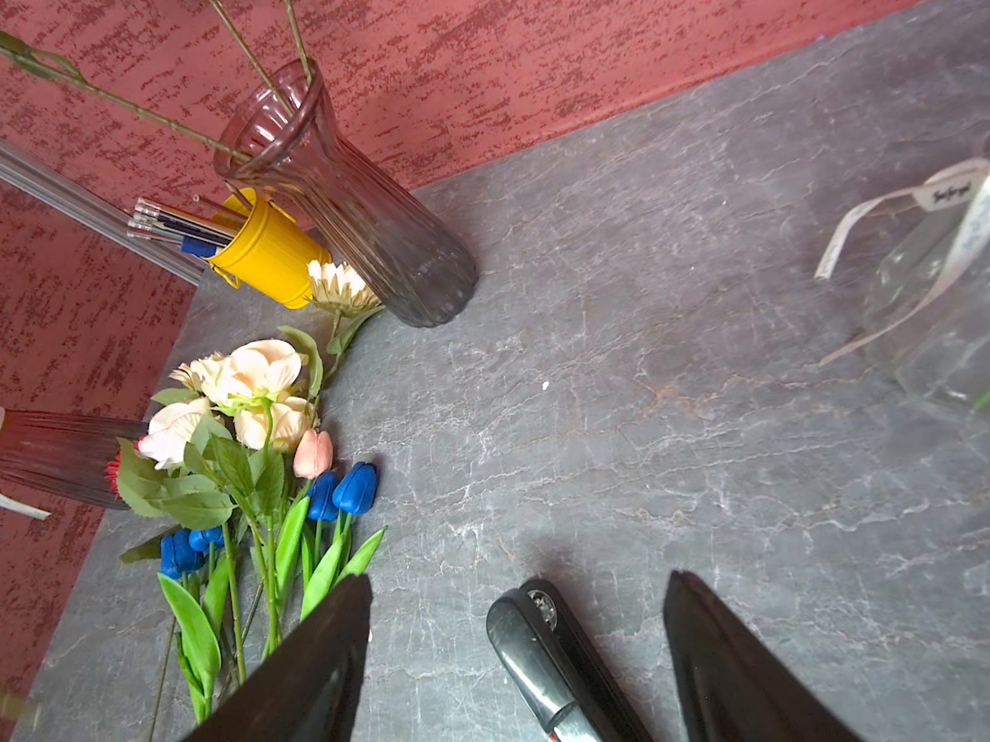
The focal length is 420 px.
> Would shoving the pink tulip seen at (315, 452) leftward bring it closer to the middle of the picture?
no
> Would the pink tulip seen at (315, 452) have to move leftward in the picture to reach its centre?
no
